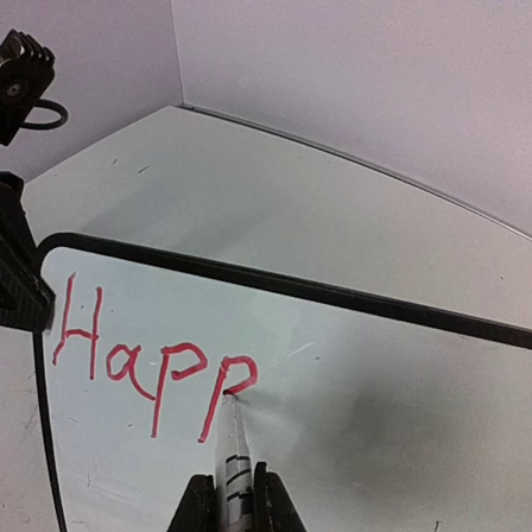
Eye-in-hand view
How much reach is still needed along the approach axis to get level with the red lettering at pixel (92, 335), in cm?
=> Roughly 7.5cm.
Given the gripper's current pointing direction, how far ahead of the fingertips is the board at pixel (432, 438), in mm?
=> 24mm.
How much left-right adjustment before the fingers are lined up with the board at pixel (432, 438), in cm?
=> Roughly 6.6cm to the right.
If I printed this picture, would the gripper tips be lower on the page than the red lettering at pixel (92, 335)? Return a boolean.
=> True.
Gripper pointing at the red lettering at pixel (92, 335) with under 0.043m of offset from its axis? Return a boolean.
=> False
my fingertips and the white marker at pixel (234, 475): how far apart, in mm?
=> About 5mm straight-line.
